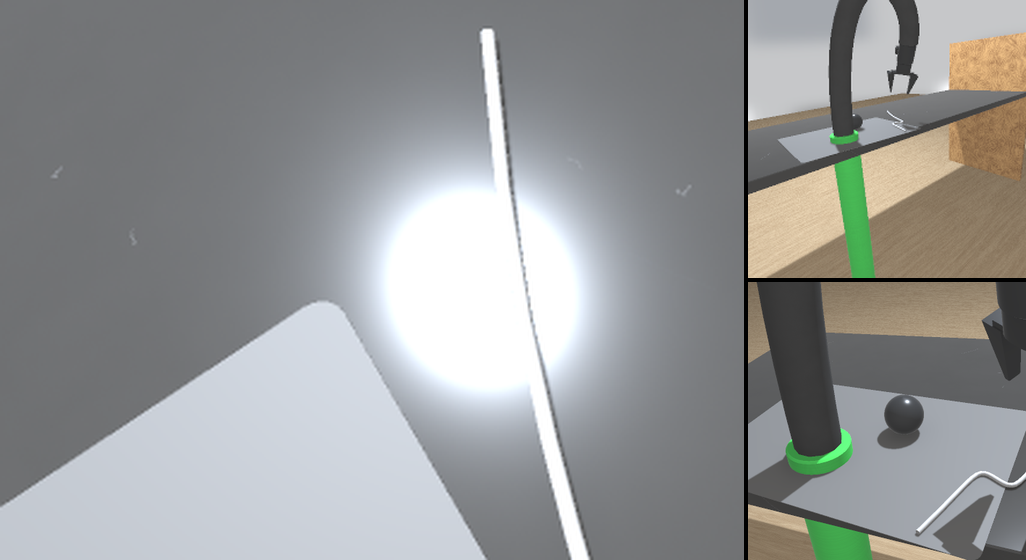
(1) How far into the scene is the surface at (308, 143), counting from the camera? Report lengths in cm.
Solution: Approximately 32.4 centimetres.
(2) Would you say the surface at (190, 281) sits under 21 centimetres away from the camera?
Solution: No.
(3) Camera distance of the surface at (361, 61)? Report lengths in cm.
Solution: Approximately 33.1 centimetres.
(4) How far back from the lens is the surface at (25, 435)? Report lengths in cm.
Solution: Approximately 31.6 centimetres.
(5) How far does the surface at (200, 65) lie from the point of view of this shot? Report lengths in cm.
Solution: Approximately 35.9 centimetres.
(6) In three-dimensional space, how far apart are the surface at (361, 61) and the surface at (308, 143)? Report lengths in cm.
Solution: Approximately 4.2 centimetres.
